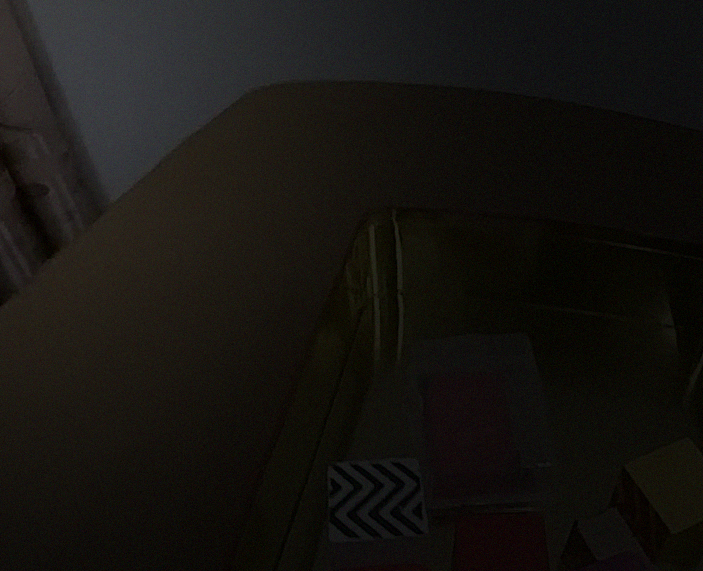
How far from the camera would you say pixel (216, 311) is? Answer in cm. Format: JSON {"value_cm": 34.1}
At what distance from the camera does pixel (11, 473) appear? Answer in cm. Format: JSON {"value_cm": 26.6}
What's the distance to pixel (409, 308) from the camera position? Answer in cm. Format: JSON {"value_cm": 31.4}
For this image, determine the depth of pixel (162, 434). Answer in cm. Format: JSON {"value_cm": 27.6}
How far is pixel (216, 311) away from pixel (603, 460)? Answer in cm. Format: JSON {"value_cm": 20.2}
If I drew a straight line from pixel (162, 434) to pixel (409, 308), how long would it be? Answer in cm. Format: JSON {"value_cm": 12.7}
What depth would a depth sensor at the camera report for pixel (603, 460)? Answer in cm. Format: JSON {"value_cm": 24.1}
